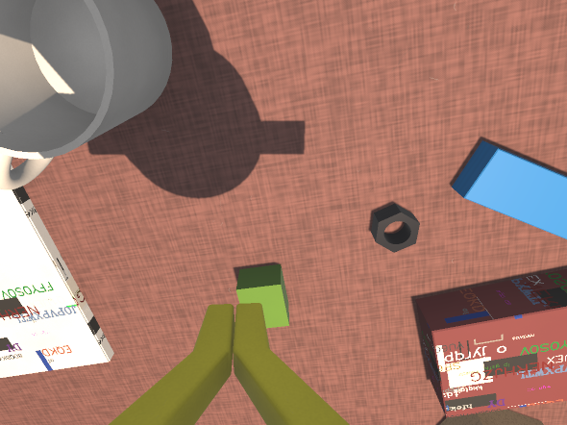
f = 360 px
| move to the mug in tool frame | 111 mm left, then 95 mm up, then 111 mm forward. |
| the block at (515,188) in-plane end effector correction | 159 mm right, then 23 mm up. |
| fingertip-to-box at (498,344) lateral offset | 167 mm right. |
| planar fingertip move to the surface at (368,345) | 98 mm right, then 119 mm down. |
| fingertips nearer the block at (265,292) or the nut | The block. |
